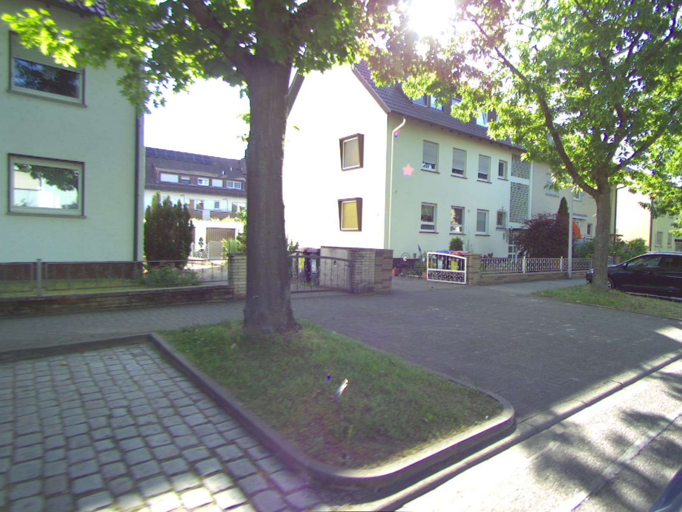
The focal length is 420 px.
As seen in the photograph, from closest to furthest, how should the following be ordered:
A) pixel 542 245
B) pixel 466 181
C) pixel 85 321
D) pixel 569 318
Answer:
pixel 85 321 < pixel 569 318 < pixel 542 245 < pixel 466 181

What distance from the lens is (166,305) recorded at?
8005 mm

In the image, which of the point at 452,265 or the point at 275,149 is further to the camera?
the point at 452,265

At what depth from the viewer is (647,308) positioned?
10.0 m

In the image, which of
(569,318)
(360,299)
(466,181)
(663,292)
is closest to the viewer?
(569,318)

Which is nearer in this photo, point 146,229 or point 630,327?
point 630,327

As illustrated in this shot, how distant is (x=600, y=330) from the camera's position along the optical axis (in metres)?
7.51

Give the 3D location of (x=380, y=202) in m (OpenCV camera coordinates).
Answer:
(1.71, -2.21, 18.18)

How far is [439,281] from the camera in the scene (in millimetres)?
14414

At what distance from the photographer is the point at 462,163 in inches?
825

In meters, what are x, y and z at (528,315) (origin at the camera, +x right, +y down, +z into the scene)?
(3.90, 1.19, 8.63)

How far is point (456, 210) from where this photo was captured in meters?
21.0

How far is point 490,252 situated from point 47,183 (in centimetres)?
1774

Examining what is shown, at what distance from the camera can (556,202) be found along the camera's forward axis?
2657 cm

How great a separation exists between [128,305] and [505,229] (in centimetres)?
2040

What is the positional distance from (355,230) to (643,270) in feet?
36.6

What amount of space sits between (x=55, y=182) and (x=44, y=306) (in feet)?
19.3

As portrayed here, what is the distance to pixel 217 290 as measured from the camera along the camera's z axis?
341 inches

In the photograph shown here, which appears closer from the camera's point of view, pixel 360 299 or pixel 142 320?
pixel 142 320

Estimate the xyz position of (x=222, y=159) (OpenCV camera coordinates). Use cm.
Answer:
(-1623, -1278, 5916)

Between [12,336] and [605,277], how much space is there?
14.0 metres

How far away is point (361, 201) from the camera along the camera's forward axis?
19.1 metres

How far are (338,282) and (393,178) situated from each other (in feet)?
27.9
